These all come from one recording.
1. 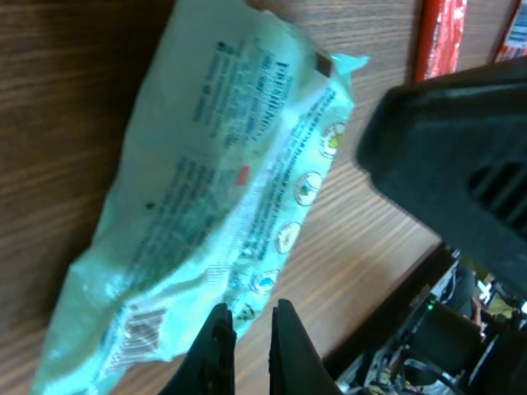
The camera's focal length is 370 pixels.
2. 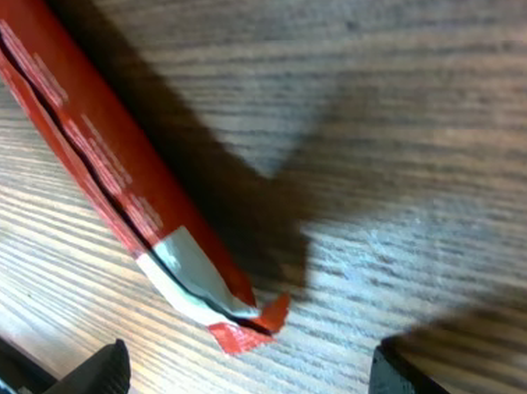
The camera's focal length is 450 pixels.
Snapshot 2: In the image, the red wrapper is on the left.
